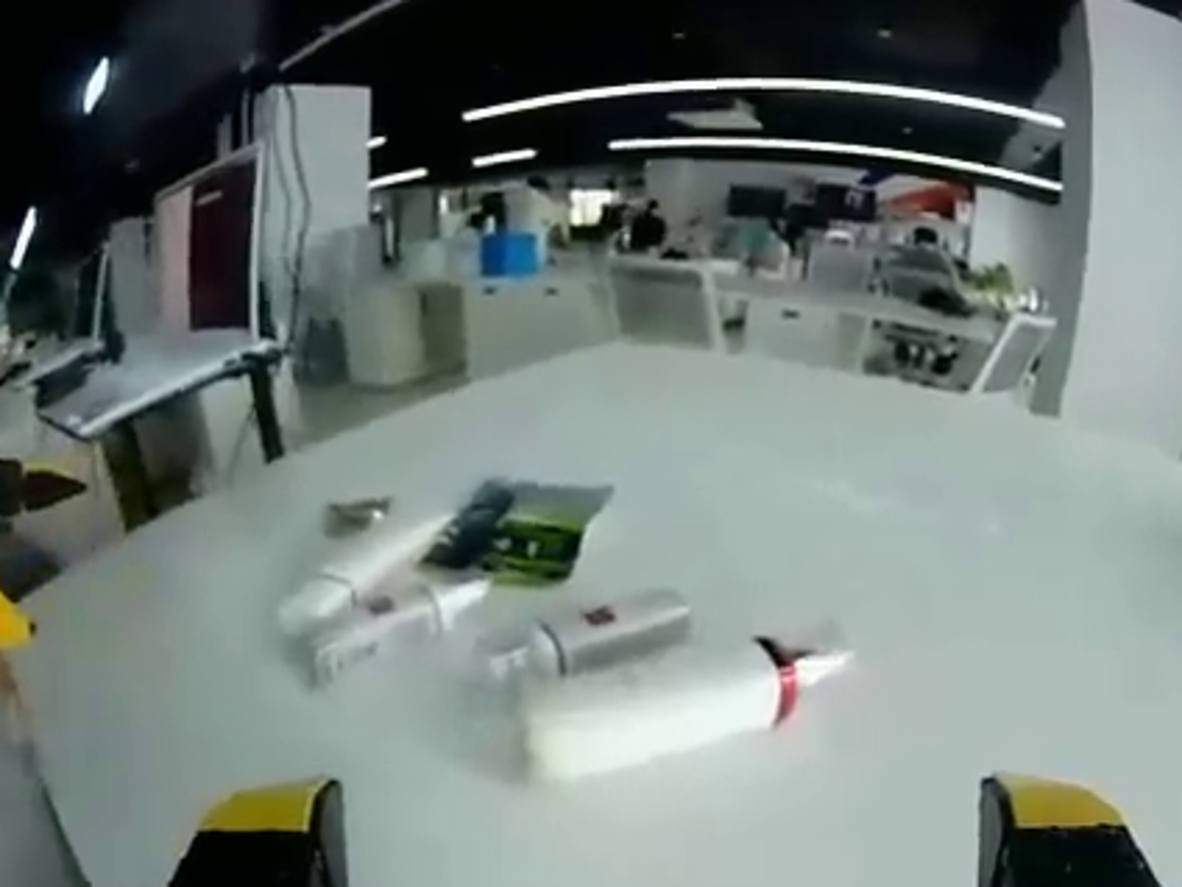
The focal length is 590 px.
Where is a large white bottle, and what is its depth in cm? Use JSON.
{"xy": [606, 721], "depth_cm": 24.4}
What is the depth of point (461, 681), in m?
0.303
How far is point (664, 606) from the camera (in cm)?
33.0
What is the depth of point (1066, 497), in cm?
56.8
